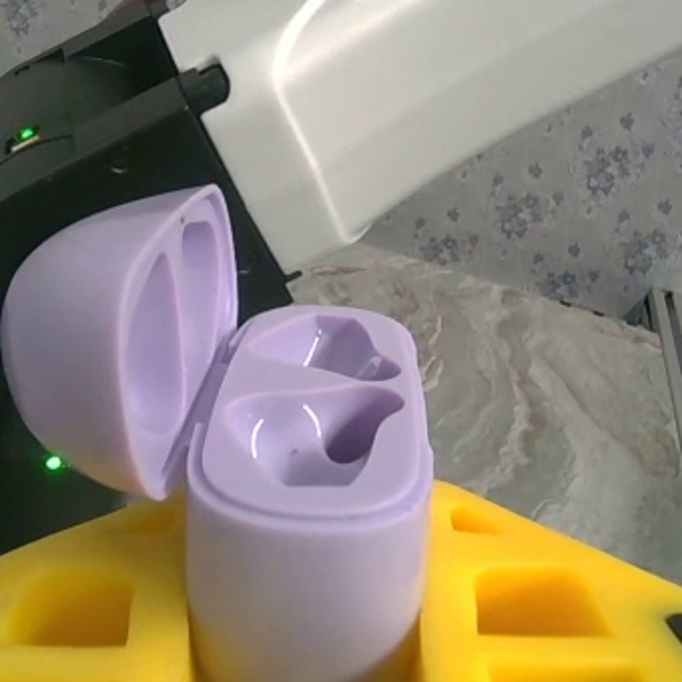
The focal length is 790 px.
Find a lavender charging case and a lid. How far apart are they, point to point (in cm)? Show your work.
Lavender charging case: at (285, 422), depth: about 7.3 cm
Lid: at (119, 311), depth: about 6.0 cm
Difference across the image: about 1.7 cm
Depth difference = 7.3 - 6.0 = 1.3 cm
Distance = sqrt(difference across the image^2 + depth difference^2) = sqrt(1.7^2 + 1.3^2) = 2.1 cm
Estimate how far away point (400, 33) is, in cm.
16.2
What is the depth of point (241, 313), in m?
0.18
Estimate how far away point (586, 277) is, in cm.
74.2
